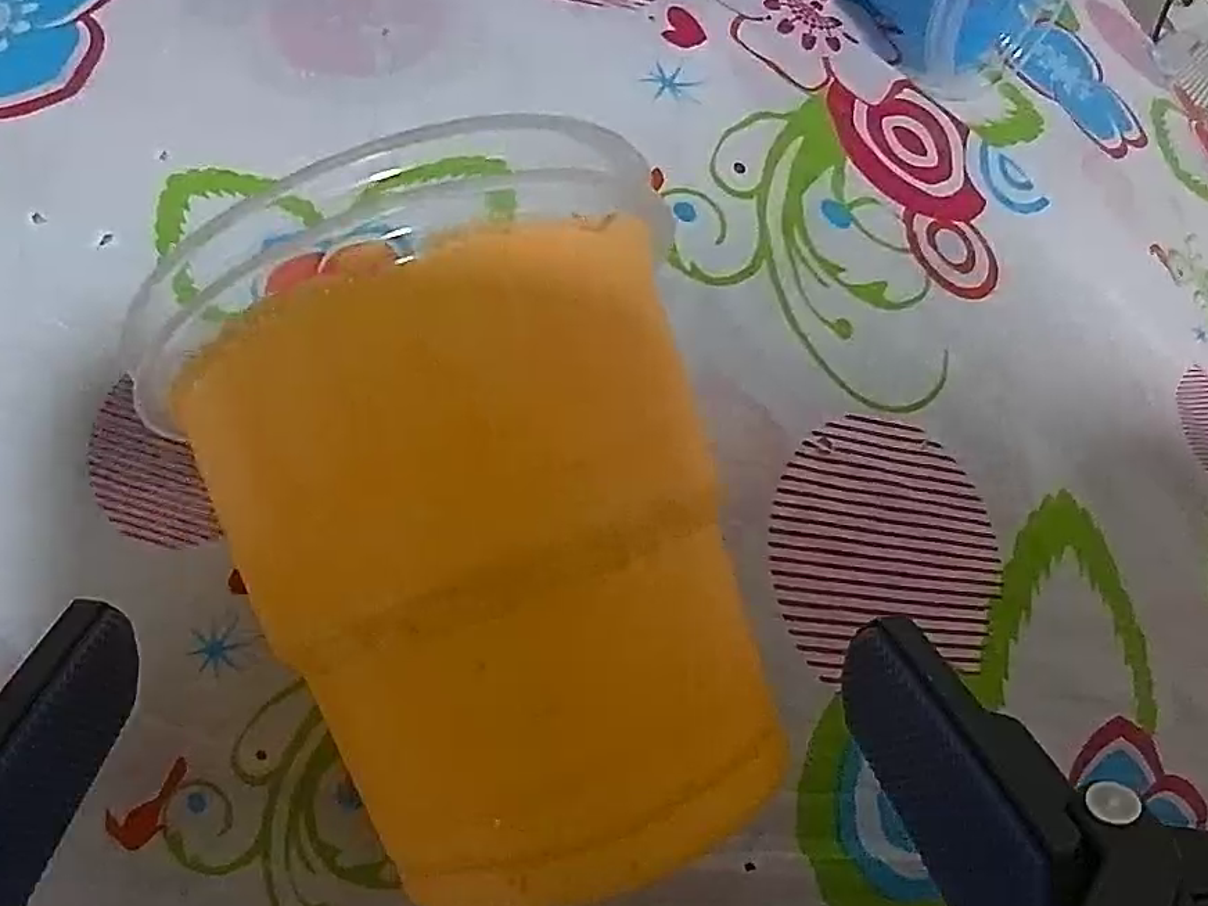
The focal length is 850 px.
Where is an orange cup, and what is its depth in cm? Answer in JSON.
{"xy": [474, 547], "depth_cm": 8.2}
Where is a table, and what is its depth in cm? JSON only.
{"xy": [335, 47], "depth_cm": 19.9}
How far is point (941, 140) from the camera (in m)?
0.22
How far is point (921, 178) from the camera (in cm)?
21.0
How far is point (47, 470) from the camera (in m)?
0.14
